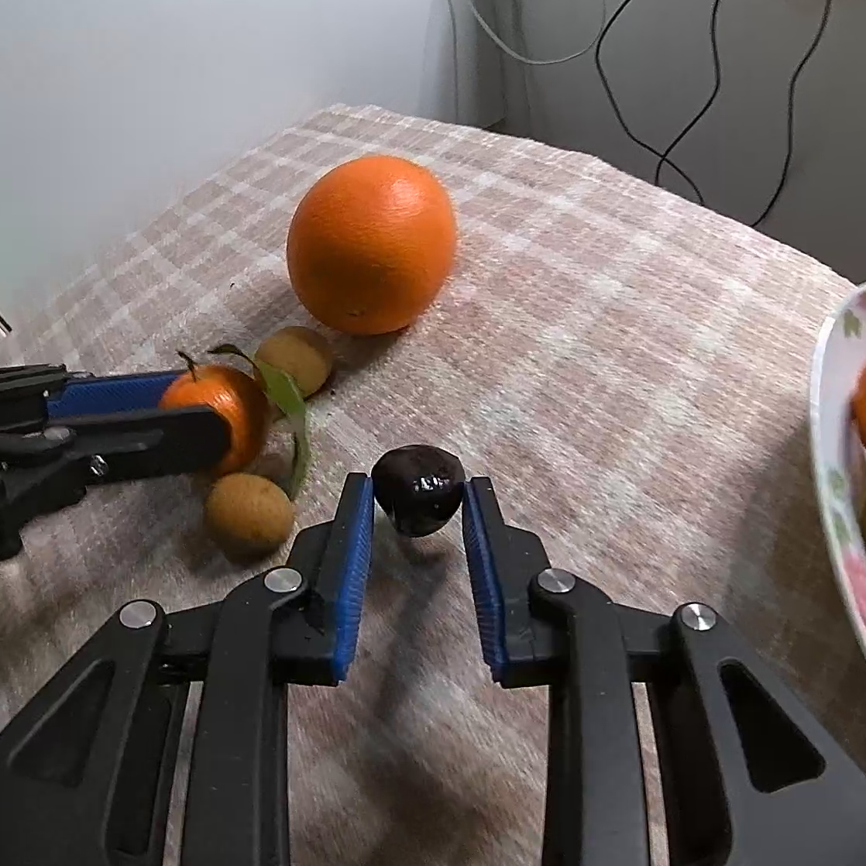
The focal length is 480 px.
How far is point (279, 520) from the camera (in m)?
0.13
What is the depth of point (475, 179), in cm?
25.1
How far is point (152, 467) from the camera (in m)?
0.11
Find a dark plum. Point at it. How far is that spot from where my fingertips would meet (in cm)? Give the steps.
Where the fingertips would meet: pixel (416, 500), depth ≈ 12.9 cm
Dark plum: pixel (419, 482), depth ≈ 11.6 cm
Ahead = object depth - fingertip depth = 11.6 - 12.9 = -1.3 cm
Right of the fingertips ≈ 0.1 cm
Down from the fingertips ≈ -0.8 cm
Distance = √(ahead² + right² + down²) = √((-1.3)² + 0.1² + (-0.8)²) = 1.5 cm
